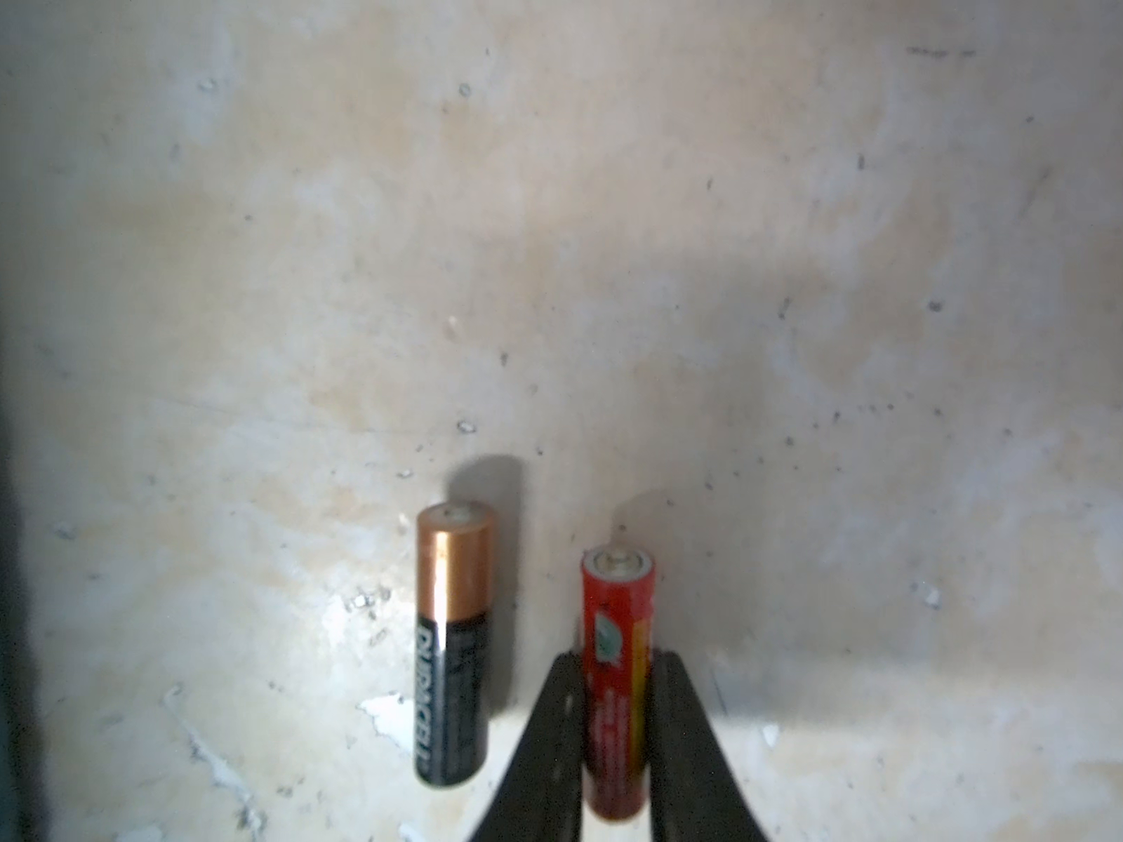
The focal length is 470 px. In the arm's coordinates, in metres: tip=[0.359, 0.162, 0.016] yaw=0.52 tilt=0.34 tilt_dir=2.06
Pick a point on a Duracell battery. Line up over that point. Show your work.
Duracell battery: pixel (458, 524)
Spot straight below the gripper: (618, 687)
Gap right in the picture ≈ -0.028 m
Gap up in the picture ≈ 0.035 m
Picture right, in the arm's axes = (cos(yaw), sin(yaw)) = (cos(0.52), sin(0.52)) = (0.868, 0.497)
Picture up, in the arm's axes = (-sin(yaw), cos(yaw)) = (-0.497, 0.868)
Move = gap right * picture right + gap up * picture up = -0.028 * (0.868, 0.497) + 0.035 * (-0.497, 0.868) = (-0.042, 0.016) m
New position = tip + move = (0.359, 0.162) + (-0.042, 0.016) = (0.317, 0.178) m
Distance to move = sqrt((-0.042)^2 + 0.016^2) = 0.045 m
Already lined up (within 0.02 m)? 0.045 >= 0.02, so no
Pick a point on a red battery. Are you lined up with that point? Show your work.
Red battery: pixel (617, 568)
Spot straight below the gripper: (618, 687)
Gap right in the picture ≈ -0.001 m
Gap up in the picture ≈ 0.028 m
Picture right, in the arm's axes = (cos(yaw), sin(yaw)) = (cos(0.52), sin(0.52)) = (0.868, 0.497)
Picture up, in the arm's axes = (-sin(yaw), cos(yaw)) = (-0.497, 0.868)
Move = gap right * picture right + gap up * picture up = -0.001 * (0.868, 0.497) + 0.028 * (-0.497, 0.868) = (-0.015, 0.024) m
New position = tip + move = (0.359, 0.162) + (-0.015, 0.024) = (0.344, 0.186) m
Distance to move = sqrt((-0.015)^2 + 0.024^2) = 0.028 m
Lined up (within 0.02 m)? 0.028 >= 0.02, so no
